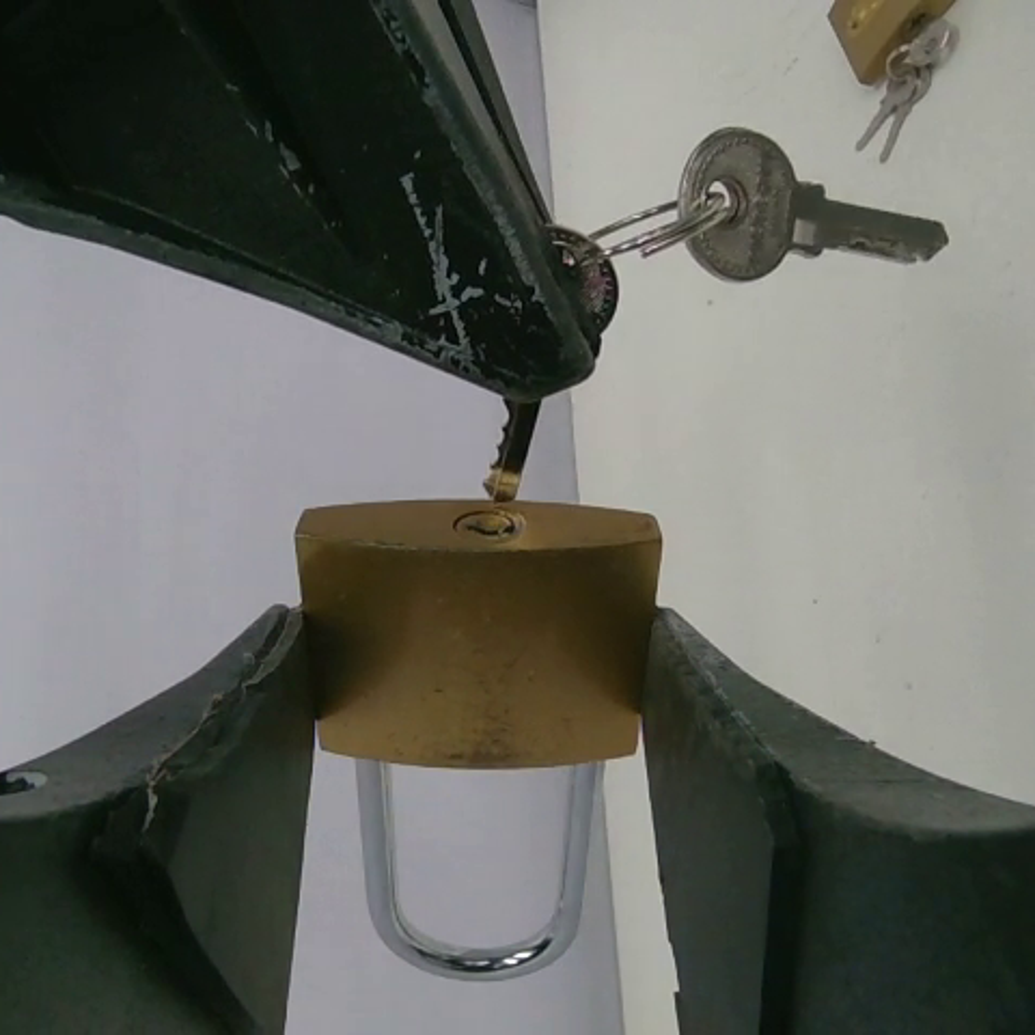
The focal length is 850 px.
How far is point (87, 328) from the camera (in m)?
0.618
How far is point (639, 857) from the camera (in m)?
0.616
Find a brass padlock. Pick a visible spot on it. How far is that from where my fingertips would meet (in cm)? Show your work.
Where the fingertips would meet: at (486, 628), depth ~ 14.9 cm
Brass padlock: at (477, 630), depth ~ 12.2 cm
Forward = object depth - fingertip depth = 12.2 - 14.9 = -2.7 cm
Right of the fingertips ~ -0.1 cm
Down from the fingertips ~ -0.3 cm
Distance = sqrt(forward**2 + right**2 + down**2) = sqrt((-2.7)**2 + (-0.1)**2 + (-0.3)**2) = 2.7 cm
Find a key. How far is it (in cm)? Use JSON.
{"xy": [783, 214], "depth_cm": 11.8}
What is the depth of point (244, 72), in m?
0.103
